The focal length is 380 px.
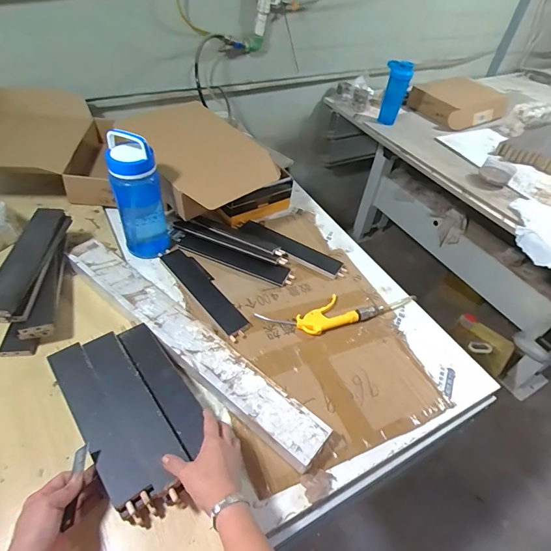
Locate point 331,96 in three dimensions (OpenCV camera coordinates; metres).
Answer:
(0.259, -0.822, 1.730)

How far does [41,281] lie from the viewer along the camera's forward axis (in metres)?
0.715

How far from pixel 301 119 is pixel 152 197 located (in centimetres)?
110.0

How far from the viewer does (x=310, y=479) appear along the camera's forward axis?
0.588 meters

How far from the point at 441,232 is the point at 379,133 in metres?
0.588

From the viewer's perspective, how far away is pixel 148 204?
848 millimetres

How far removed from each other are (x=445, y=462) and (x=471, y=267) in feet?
2.793

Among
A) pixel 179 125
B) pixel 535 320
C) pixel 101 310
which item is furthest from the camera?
pixel 535 320

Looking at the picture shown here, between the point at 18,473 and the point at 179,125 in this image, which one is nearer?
the point at 18,473

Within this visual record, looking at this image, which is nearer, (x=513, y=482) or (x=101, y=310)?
(x=101, y=310)

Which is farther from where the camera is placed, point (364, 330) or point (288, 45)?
point (288, 45)

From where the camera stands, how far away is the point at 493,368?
146.7cm

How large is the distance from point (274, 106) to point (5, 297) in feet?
4.257

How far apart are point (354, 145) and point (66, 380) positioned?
1.639 m

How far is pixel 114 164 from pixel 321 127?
1277 mm

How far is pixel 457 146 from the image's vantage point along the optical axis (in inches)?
57.57

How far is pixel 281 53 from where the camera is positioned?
1.438m

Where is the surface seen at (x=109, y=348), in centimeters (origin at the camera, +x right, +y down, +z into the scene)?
(-28.5, 12.5, 64.6)

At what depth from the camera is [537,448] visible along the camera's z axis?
1502 millimetres

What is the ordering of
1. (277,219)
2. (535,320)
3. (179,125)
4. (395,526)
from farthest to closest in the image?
(535,320) → (395,526) → (277,219) → (179,125)

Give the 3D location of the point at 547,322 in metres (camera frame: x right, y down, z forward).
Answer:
(1.008, 0.173, 1.395)

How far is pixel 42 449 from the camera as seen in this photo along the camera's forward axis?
1.901 ft

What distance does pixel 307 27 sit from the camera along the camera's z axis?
142.3cm
